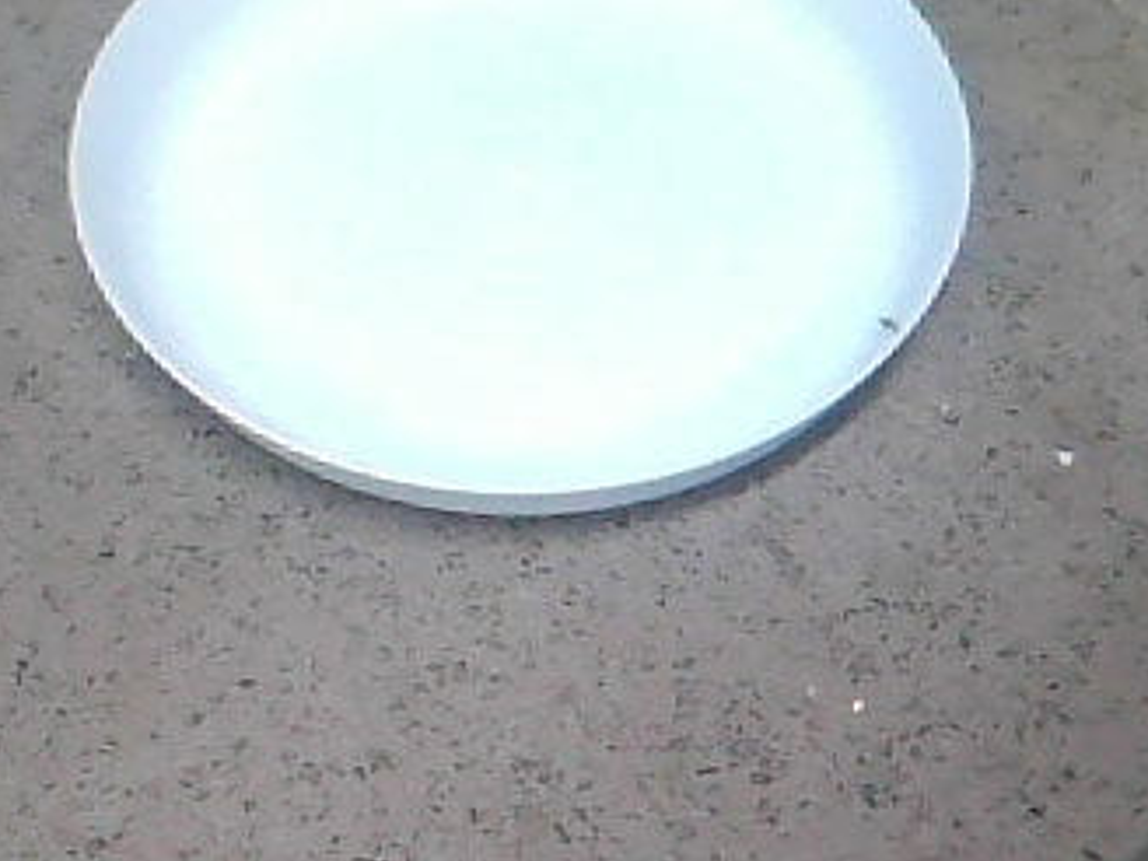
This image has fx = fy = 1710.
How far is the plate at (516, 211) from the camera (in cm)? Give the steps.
Real size ≈ 18.0 cm
Edges: (75, 213), (964, 213)
Size in pixels = 964 - 75 = 889 px
Distance from the camera = focal length · real size / size in pixels = 1710 · 18.0 / 889 = 34.6 cm
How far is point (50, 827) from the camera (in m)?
0.299
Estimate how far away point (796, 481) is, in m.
0.336
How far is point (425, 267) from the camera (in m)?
0.361
